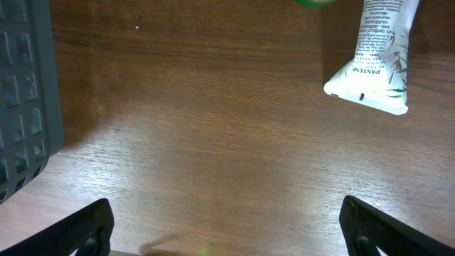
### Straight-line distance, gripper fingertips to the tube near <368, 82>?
18.4 cm

